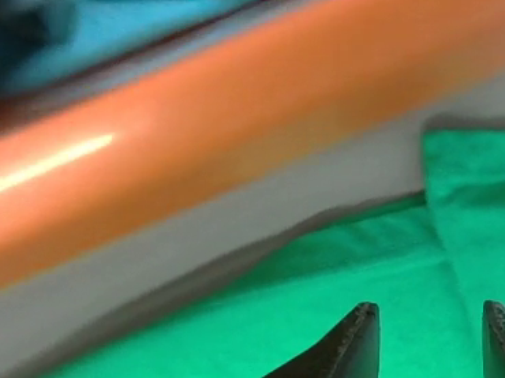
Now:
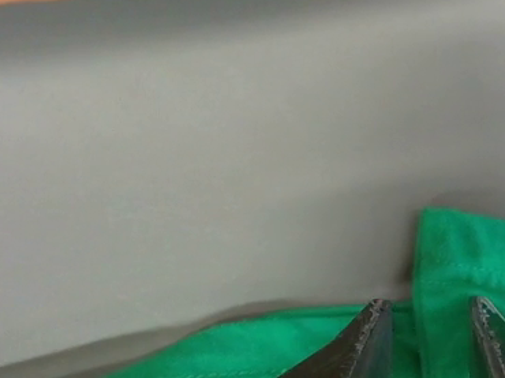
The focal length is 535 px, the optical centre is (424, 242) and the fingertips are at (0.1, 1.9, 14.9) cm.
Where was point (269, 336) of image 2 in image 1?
[334, 238]
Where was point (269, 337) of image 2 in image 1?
[334, 239]
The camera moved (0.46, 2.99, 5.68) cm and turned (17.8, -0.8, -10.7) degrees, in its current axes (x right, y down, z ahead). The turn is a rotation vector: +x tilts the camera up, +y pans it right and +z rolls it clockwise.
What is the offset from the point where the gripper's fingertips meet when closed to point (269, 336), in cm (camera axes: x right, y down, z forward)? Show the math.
Same point in image 1: (334, 238)
Lens distortion: small
Without the rotation = (334, 238) rotated by (-17.8, 0.8, 10.7) degrees = (324, 391)
Shift in x = 324 - 269 = 55 px
Pixels from centre = 324 - 424 = -100 px
Depth = (focal length * move right - pixels from centre * move ahead) / shift = (535 * 0.46 - (-100) * 5.68) / 55 = (246.1 - (-568)) / 55 = 814.1 / 55 = 14.8 cm
Right of the camera = (x - centre x) * depth / focal length = (269 - 424) * 14.8 / 535 = -4.3 cm
Down from the camera = (y - centre y) * depth / focal length = (336 - 242) * 14.8 / 535 = 2.6 cm
From the fingertips = (right, down, depth) - fingertips = (-4.3, 2.6, 14.8) - (0.1, 1.9, 14.9) = (-4.4, 0.7, -0.1) cm
Would the fingertips close on that exact spot? maybe
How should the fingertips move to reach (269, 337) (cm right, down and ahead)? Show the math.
Same point in image 1: (334, 239)
Lens distortion: small
Without the rotation = (334, 239) rotated by (-17.8, 0.8, 10.7) degrees = (324, 392)
Shift in x = 324 - 269 = 55 px
Pixels from centre = 324 - 424 = -100 px
Depth = (focal length * move right - pixels from centre * move ahead) / shift = (535 * 0.46 - (-100) * 5.68) / 55 = (246.1 - (-568)) / 55 = 814.1 / 55 = 14.8 cm
Right of the camera = (x - centre x) * depth / focal length = (269 - 424) * 14.8 / 535 = -4.3 cm
Down from the camera = (y - centre y) * depth / focal length = (337 - 242) * 14.8 / 535 = 2.6 cm
From the fingertips = (right, down, depth) - fingertips = (-4.3, 2.6, 14.8) - (0.1, 1.9, 14.9) = (-4.4, 0.7, -0.1) cm
Would the fingertips close on that exact spot? maybe
